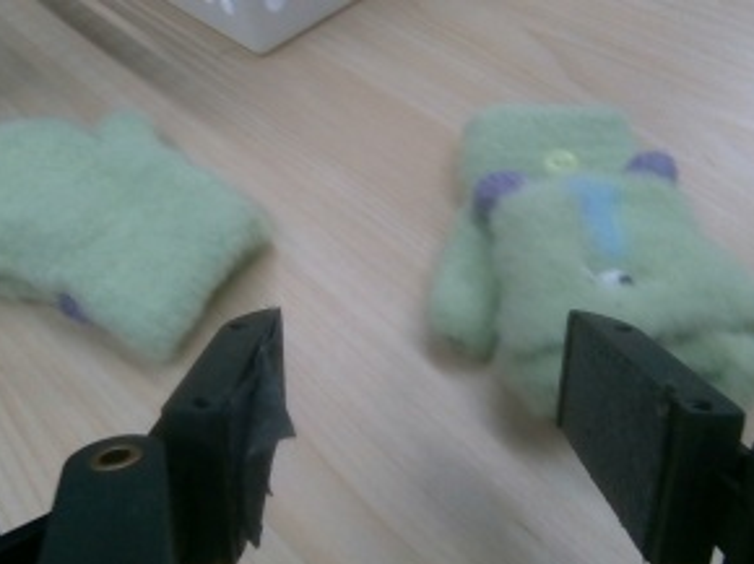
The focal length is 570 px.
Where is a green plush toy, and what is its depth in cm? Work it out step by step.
Location: (575, 237)
Edge pixels: (444, 255), (747, 274)
Apparent span = sqrt((747 - 444)**2 + (274 - 255)**2) = 304 px
Physical span ~ 7.9 cm
Distance from the camera = focal length * physical span / apparent span = 570 * 7.9 / 304 = 14.8 cm
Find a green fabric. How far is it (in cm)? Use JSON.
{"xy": [63, 214], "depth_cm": 16.7}
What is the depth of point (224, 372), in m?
0.08
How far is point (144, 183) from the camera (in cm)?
17.7
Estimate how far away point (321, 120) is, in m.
0.22
